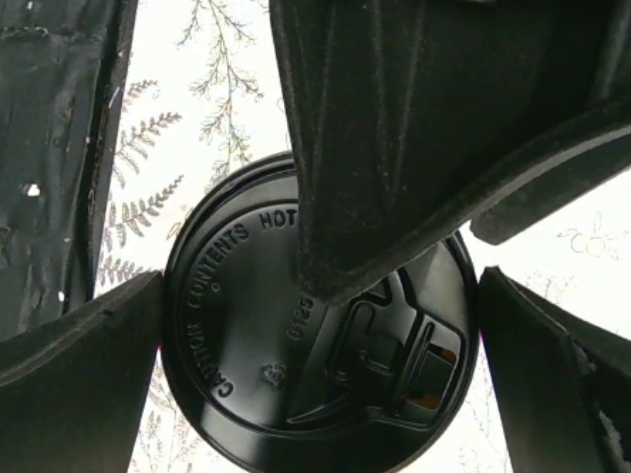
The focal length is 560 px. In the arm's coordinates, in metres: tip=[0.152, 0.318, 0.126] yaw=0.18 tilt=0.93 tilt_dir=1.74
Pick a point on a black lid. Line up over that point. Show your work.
Black lid: pixel (272, 378)
Going straight down, the gripper lands at: (322, 285)
Gap right in the image ≈ -0.013 m
Gap up in the image ≈ -0.024 m
Image right, in the arm's axes = (cos(yaw), sin(yaw)) = (cos(0.18), sin(0.18)) = (0.984, 0.179)
Image up, in the arm's axes = (-sin(yaw), cos(yaw)) = (-0.179, 0.984)
Move = gap right * image right + gap up * image up = -0.013 * (0.984, 0.179) + (-0.024) * (-0.179, 0.984) = (-0.008, -0.026) m
New position = tip + move = (0.152, 0.318) + (-0.008, -0.026) = (0.144, 0.292) m
Distance to move = sqrt((-0.008)^2 + (-0.026)^2) = 0.027 m
Lined up to begin with (within 0.02 m)? 0.027 >= 0.02, so no
